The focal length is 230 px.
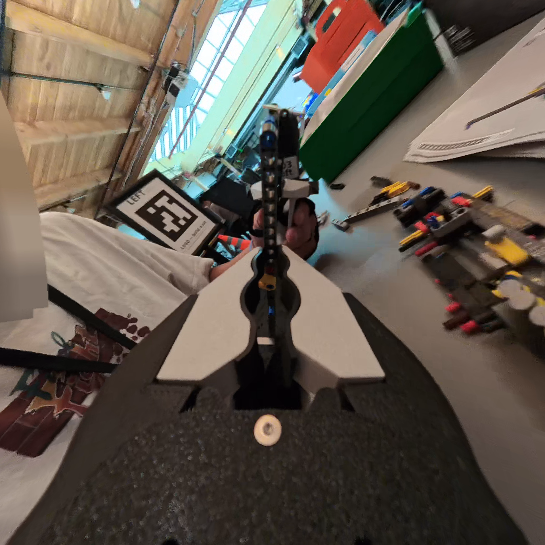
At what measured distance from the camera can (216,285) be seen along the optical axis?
10.0 cm

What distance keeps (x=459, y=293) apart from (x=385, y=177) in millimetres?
244

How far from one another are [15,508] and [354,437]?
286 millimetres

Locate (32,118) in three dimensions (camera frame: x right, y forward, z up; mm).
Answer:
(-3100, 2953, 1992)

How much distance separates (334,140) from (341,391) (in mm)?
511

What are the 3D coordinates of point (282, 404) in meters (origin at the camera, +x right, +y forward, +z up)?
(0.009, 0.196, -0.113)

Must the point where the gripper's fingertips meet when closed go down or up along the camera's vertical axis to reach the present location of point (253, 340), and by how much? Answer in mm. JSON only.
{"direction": "down", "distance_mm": 37}

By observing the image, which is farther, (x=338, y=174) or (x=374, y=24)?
(x=374, y=24)

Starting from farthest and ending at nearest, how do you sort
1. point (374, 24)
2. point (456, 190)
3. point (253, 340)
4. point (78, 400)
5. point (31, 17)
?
point (31, 17) → point (374, 24) → point (78, 400) → point (456, 190) → point (253, 340)

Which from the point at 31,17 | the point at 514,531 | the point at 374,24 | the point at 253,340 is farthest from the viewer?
the point at 31,17

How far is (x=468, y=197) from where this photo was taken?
17.5 centimetres

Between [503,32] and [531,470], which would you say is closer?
[531,470]

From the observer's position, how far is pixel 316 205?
0.507 m

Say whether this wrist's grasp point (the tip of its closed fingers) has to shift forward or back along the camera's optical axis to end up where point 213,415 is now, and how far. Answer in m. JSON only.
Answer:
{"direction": "back", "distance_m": 0.100}

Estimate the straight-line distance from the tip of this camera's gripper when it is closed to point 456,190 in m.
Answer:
0.185

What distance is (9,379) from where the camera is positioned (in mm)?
209

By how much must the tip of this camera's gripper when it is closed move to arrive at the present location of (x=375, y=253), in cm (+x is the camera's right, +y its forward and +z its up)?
(11.0, 9.0, 0.5)

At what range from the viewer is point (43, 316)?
0.252 meters

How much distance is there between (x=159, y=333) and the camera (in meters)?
0.078

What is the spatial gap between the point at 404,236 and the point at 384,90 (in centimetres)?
35.9

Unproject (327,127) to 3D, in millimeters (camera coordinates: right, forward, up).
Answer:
(108, 446, 284)

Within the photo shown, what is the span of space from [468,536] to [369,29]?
5.104ft

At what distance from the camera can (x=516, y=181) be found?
0.165 m

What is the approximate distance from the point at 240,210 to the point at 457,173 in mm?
1334

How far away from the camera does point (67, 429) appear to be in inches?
8.42

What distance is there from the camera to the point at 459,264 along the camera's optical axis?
15.3 centimetres

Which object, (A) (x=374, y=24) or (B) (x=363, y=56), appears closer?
(B) (x=363, y=56)
